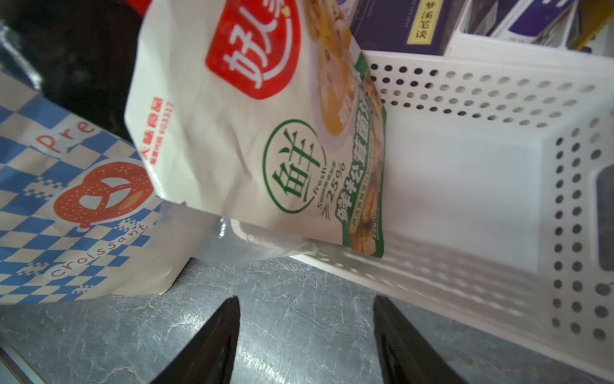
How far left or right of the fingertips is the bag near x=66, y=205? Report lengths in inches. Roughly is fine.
Left by 5 inches.
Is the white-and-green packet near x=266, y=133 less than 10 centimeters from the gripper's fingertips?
Yes.
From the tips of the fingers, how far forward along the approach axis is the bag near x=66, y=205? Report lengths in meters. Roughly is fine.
0.04 meters.
